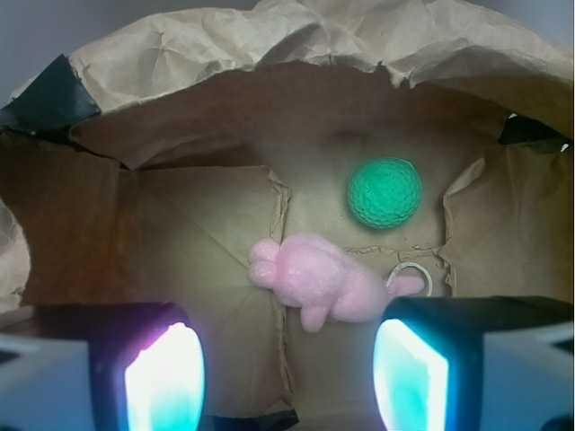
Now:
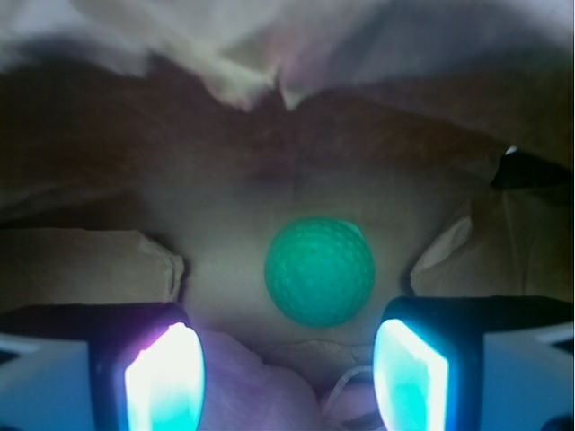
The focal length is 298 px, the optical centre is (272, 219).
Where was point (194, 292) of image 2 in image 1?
[293, 212]
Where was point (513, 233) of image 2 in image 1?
[512, 174]
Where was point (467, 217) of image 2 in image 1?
[482, 158]
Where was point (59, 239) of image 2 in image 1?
[194, 176]
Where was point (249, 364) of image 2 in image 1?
[339, 249]
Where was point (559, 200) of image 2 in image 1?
[544, 151]
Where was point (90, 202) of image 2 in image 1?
[217, 151]
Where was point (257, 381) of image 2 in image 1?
[346, 258]
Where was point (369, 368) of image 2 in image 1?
[412, 263]
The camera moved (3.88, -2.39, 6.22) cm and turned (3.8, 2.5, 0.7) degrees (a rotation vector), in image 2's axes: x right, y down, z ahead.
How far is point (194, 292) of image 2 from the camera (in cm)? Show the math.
Match in image 1: (293, 212)
Lens distortion: small
Corrected for the turn = (293, 212) rotated by (-3.8, -2.5, -0.7) degrees = (280, 232)
Disparity in x = 280 - 194 = 86 px
Pixels from centre = 280 - 272 = 8 px
Depth = (focal length * move right - pixels from centre * move ahead) / disparity = (298 * 3.88 - 8 * 6.22) / 86 = (1156.24 - 49.76) / 86 = 1106.48 / 86 = 12.9 cm
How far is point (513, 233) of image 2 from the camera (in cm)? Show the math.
Match in image 1: (512, 174)
Lens distortion: too large to triangulate
Estimated depth ≈ 11.7 cm
